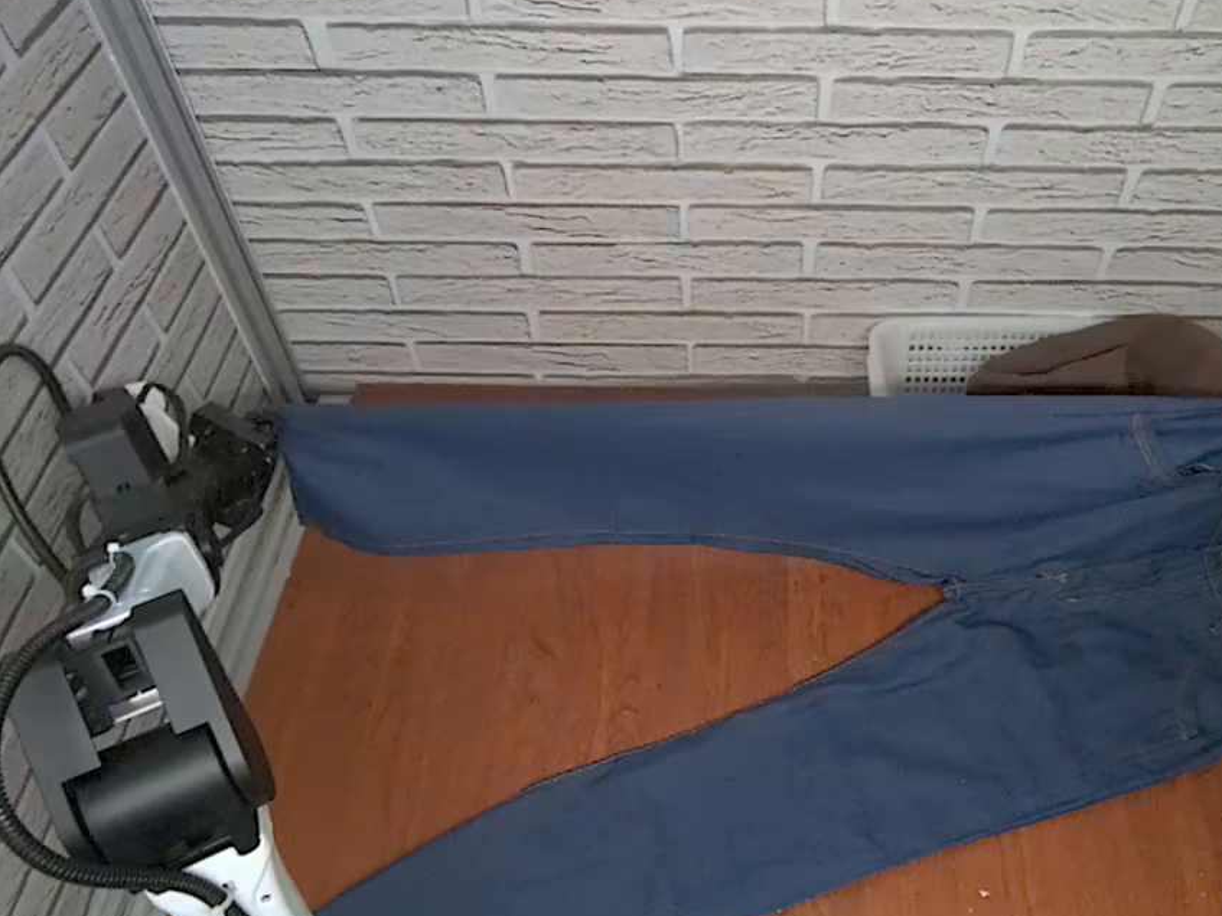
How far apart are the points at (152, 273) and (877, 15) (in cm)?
71.4
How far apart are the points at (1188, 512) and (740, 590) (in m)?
0.442
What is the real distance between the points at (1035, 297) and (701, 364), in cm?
39.0
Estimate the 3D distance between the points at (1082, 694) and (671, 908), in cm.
42.7
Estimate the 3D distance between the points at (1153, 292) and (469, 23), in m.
0.770
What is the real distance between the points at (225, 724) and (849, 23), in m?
0.766
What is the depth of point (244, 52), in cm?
95.2
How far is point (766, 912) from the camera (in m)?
0.860
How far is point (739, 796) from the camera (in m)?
0.924
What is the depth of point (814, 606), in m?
1.072
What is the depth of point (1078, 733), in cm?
96.3
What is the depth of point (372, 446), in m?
0.945
